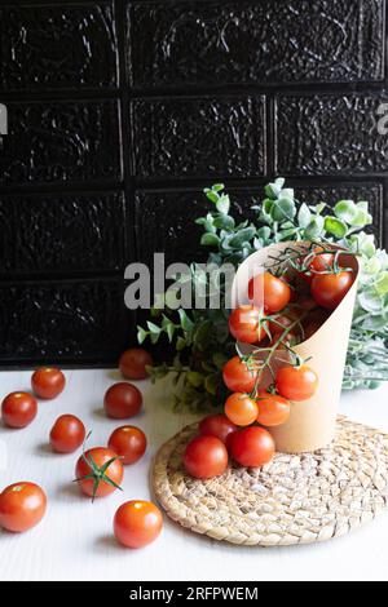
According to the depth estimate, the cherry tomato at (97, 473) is 78.4 cm from the camera.
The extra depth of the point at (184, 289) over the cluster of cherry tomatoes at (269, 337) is 12.4 cm.
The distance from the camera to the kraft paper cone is 79.8 cm.
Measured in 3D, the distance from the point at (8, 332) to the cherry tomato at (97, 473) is 25.6 cm.
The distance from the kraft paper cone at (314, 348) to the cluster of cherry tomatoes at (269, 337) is 3.1 cm.
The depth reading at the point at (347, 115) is 95.1 cm.
